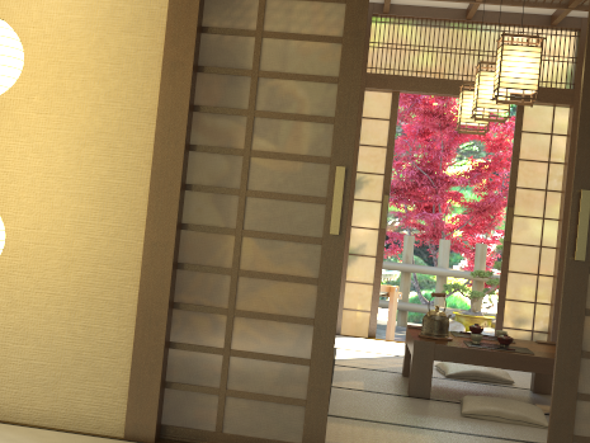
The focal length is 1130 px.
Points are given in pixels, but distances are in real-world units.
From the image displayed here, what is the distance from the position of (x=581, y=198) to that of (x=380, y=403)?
2246 millimetres

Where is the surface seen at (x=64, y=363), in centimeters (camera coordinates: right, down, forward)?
(-104, 64, 500)

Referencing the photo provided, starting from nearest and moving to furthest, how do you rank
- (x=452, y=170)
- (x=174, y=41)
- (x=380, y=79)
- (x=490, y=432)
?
1. (x=174, y=41)
2. (x=490, y=432)
3. (x=380, y=79)
4. (x=452, y=170)

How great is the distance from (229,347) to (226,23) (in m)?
1.46

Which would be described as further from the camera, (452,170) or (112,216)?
(452,170)

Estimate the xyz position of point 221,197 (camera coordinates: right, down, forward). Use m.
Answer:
(-0.33, -0.11, 5.09)

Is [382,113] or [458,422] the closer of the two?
[458,422]

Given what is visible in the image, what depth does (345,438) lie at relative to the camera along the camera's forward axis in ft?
18.2

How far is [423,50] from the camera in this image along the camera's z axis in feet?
33.6

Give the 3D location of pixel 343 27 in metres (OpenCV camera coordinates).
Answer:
(0.21, -0.87, 5.06)

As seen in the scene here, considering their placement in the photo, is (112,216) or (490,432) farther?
(490,432)

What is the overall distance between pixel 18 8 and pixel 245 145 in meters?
1.21

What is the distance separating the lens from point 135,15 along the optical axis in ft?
16.3

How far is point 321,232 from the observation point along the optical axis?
200 inches

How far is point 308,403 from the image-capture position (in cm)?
507

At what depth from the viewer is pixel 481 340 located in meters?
7.65

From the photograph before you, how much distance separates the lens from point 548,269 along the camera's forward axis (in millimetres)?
10302

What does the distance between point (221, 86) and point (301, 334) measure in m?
1.17

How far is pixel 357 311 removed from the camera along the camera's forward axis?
10392mm

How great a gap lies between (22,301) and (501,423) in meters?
2.94

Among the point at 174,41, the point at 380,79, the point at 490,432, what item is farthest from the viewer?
the point at 380,79

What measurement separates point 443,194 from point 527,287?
3.07m

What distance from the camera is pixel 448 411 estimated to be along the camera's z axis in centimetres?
672
